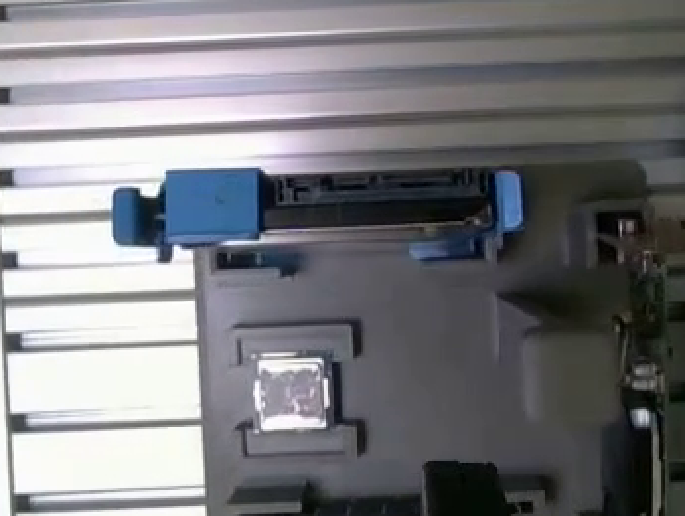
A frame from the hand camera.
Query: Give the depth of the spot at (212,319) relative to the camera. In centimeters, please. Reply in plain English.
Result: Somewhere near 37.5 cm.
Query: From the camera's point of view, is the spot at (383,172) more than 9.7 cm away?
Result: yes
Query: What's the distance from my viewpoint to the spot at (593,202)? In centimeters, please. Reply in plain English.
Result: I'd estimate 33.1 cm.
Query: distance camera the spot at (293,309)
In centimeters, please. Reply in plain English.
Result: It's about 37.2 cm away.
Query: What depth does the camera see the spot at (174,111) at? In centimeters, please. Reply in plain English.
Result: Approximately 38.3 cm.
